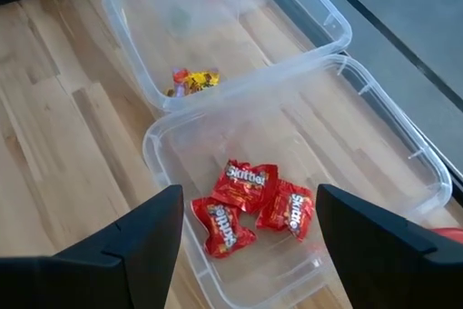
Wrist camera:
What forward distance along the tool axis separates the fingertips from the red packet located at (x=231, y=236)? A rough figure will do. 8 in
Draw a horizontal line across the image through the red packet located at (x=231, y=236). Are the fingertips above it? yes
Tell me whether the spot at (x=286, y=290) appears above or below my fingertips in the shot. below
